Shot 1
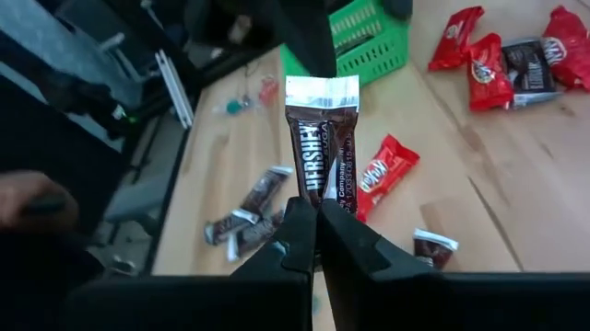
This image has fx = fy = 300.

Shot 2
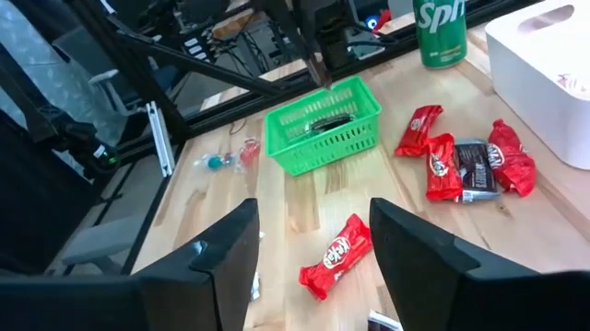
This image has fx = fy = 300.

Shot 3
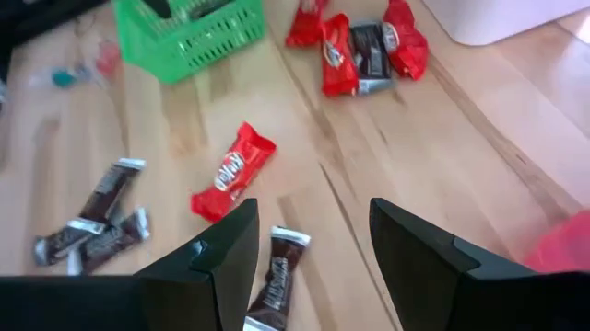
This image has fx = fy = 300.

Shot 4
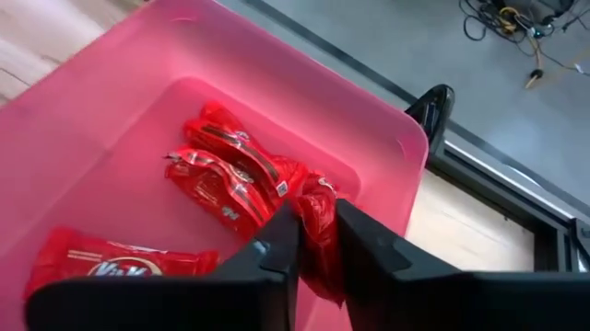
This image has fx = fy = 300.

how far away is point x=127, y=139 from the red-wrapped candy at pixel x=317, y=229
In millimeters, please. ~166 mm
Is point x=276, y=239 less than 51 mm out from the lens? no
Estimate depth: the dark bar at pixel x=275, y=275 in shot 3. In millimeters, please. ~208 mm
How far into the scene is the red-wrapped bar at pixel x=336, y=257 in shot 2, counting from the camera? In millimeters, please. ~275 mm
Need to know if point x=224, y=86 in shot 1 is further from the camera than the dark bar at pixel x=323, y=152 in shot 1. yes
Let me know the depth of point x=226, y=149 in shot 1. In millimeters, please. ~447 mm
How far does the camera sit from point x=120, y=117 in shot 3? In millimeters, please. ~335 mm
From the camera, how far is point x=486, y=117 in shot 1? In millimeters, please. ~261 mm
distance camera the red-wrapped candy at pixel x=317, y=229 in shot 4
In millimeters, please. ~87 mm
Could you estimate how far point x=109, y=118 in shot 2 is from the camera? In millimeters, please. ~2689 mm
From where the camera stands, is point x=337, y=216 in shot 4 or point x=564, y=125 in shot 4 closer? point x=337, y=216 in shot 4
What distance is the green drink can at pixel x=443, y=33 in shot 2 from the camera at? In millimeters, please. ~418 mm
